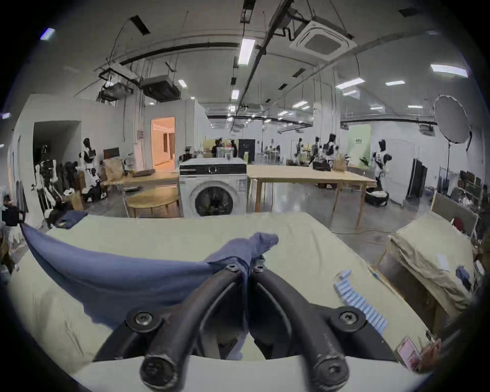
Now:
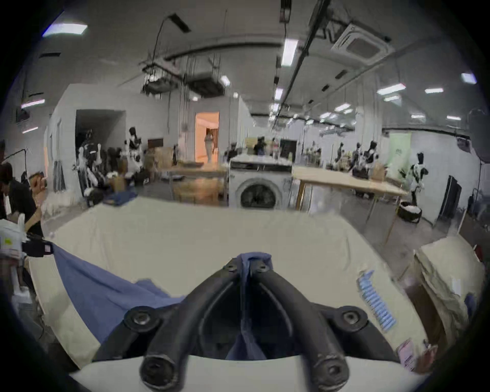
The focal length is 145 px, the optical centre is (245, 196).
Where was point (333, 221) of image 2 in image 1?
[297, 219]
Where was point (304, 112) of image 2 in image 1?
[262, 111]
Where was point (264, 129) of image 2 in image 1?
[222, 131]
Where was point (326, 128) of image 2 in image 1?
[284, 125]
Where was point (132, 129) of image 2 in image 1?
[87, 140]
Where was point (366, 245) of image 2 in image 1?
[338, 240]
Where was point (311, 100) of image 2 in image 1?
[268, 99]
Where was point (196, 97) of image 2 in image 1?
[152, 102]
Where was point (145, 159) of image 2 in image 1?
[101, 172]
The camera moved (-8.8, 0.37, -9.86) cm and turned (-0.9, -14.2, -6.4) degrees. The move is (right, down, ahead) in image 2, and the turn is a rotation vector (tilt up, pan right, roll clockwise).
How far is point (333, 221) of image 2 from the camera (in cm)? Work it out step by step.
Match in image 1: (297, 219)
Lens distortion: too large to triangulate
Depth: about 83.1 cm
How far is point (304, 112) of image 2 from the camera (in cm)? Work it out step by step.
Match in image 1: (262, 111)
Lens distortion: too large to triangulate
Depth: about 687.5 cm
